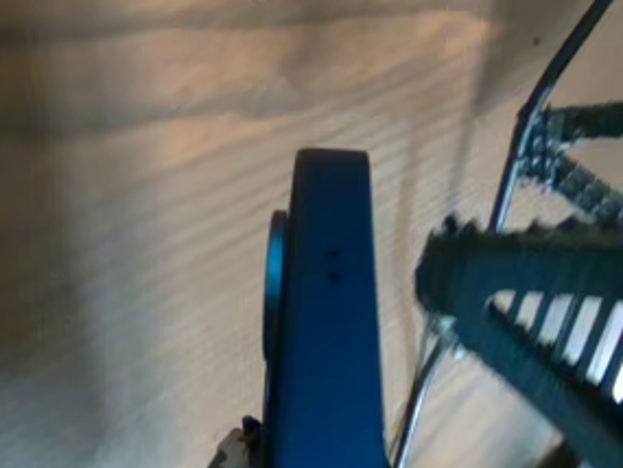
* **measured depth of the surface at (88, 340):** 14.7 cm.
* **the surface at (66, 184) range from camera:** 12.7 cm.
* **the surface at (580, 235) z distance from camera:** 11.9 cm.
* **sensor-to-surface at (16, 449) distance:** 14.5 cm.
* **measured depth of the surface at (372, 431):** 6.8 cm.
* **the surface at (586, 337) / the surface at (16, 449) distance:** 11.4 cm.
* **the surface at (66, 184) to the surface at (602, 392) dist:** 10.1 cm.
